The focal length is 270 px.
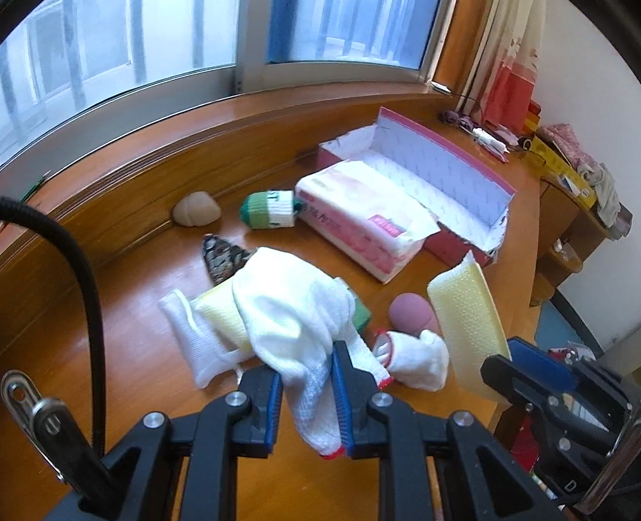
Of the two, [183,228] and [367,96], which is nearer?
[183,228]

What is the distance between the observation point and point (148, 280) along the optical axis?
240mm

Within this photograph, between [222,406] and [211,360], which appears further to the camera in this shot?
[211,360]

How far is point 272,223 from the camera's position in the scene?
29.4cm

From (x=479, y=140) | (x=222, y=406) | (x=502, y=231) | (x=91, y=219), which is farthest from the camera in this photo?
(x=479, y=140)

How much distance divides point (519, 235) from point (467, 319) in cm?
43.4

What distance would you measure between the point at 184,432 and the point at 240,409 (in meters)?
0.02

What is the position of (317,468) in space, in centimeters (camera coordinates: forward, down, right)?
(16.5, 16.3, 0.0)

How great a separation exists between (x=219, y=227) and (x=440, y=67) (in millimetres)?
973

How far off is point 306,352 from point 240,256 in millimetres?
181

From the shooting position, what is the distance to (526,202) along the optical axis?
54.1 centimetres

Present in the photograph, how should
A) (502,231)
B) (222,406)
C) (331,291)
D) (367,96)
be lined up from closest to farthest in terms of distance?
(222,406) → (331,291) → (502,231) → (367,96)

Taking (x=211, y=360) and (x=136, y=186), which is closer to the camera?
(x=211, y=360)

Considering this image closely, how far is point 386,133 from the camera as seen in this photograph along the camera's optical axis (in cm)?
44.7

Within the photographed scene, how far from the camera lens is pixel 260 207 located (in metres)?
0.28

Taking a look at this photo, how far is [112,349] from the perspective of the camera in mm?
186

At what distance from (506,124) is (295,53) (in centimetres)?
127.2

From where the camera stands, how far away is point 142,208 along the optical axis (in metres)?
0.25

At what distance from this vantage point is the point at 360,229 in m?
0.26

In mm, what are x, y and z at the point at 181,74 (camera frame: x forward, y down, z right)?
(294, -288, -204)

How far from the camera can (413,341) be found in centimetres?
20.1

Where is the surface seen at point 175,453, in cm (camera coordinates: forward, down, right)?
(5.6, 5.8, -4.3)

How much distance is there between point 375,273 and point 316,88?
372 millimetres
